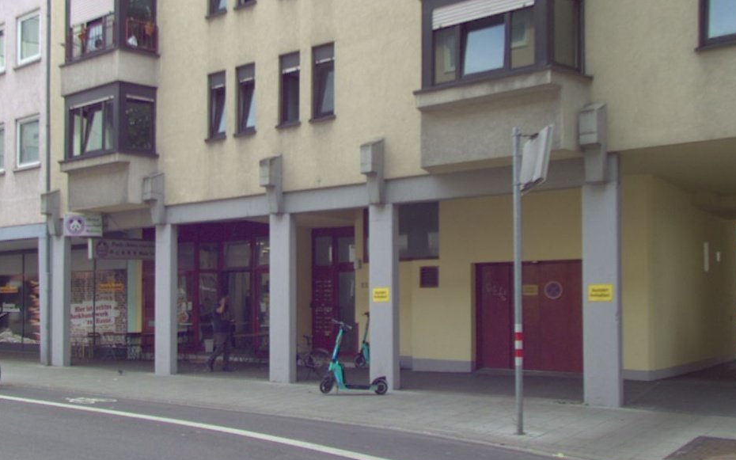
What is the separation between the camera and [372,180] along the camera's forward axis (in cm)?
1435

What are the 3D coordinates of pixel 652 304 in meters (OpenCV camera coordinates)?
(4.76, 1.27, 14.52)

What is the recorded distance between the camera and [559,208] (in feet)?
50.8

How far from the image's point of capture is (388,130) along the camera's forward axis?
14529mm

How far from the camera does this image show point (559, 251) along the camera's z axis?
15422 mm

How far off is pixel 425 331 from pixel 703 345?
18.6 feet

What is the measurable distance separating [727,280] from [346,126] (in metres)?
10.5

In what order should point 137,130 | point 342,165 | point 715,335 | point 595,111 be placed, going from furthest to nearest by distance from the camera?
point 137,130, point 715,335, point 342,165, point 595,111

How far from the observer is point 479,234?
53.2 feet

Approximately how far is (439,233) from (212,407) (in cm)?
623

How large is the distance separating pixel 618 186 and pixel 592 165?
0.48m

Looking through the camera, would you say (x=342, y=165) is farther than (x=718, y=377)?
No

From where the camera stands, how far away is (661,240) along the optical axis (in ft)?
49.0

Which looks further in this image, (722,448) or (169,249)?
(169,249)

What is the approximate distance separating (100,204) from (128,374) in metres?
4.17

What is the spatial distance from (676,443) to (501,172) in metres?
5.15

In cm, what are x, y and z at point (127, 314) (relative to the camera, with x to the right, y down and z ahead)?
(-705, 238, 2226)

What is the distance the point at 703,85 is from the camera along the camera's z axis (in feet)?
39.5

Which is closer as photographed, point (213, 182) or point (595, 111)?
point (595, 111)

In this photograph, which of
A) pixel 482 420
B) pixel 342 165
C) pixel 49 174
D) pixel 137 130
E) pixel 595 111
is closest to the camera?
pixel 482 420

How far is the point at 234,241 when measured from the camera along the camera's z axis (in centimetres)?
2093

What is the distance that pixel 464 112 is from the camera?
13033 mm

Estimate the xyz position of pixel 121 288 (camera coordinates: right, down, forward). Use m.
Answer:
(-7.28, 1.65, 22.50)
